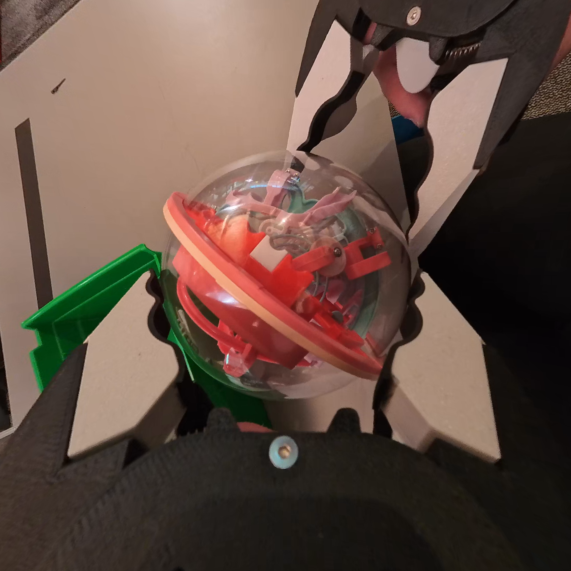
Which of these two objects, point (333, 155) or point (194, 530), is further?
point (333, 155)

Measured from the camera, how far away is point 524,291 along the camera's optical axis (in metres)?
0.275

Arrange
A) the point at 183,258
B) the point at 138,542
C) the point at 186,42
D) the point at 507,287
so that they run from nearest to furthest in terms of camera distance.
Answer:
the point at 138,542
the point at 183,258
the point at 507,287
the point at 186,42

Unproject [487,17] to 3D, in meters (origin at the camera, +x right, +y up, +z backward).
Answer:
(0.078, 0.104, -0.093)

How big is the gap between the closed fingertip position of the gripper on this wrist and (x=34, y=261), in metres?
0.541

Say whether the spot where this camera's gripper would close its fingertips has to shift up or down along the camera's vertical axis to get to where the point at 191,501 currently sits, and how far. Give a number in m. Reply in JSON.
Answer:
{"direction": "down", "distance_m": 0.054}

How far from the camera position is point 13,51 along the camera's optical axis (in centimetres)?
159.3

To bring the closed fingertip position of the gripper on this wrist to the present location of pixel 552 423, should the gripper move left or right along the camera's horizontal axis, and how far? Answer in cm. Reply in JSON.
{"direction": "right", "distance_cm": 25.4}

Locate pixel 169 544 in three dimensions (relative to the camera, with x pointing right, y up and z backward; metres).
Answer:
(-0.019, -0.041, -0.038)

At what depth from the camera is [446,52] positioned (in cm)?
11.1

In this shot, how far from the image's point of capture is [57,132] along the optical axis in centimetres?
40.3

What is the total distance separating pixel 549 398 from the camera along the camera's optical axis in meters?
0.236

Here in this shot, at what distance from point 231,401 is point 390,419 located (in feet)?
0.657

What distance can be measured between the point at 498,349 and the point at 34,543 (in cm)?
38.8

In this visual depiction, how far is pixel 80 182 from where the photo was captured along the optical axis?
38.8 centimetres

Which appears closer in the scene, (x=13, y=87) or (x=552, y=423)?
(x=552, y=423)

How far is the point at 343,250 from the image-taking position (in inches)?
4.31

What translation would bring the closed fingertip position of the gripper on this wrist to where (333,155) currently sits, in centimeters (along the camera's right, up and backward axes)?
(5.1, 12.3, -10.3)

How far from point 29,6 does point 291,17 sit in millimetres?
2538

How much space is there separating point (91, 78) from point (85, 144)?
0.329 feet

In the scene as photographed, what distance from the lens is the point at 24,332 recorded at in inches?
17.85

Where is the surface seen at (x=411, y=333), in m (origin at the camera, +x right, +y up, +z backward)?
(0.047, -0.018, -0.089)

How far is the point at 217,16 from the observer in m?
0.295

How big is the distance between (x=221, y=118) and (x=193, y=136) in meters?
0.045

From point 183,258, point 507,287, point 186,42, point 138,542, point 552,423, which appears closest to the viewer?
point 138,542

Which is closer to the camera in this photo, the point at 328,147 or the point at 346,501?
the point at 346,501

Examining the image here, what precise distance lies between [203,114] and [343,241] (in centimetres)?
30.8
